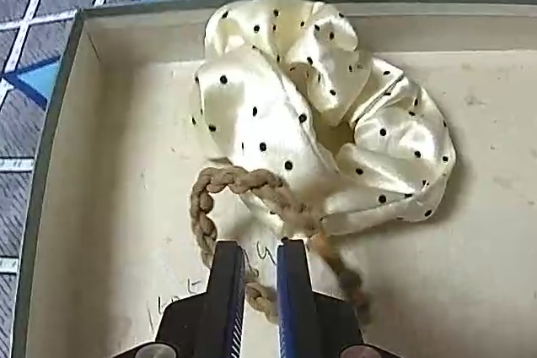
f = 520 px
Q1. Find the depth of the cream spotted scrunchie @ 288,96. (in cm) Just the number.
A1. 15.0

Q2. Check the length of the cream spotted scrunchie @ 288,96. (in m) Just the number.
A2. 0.099

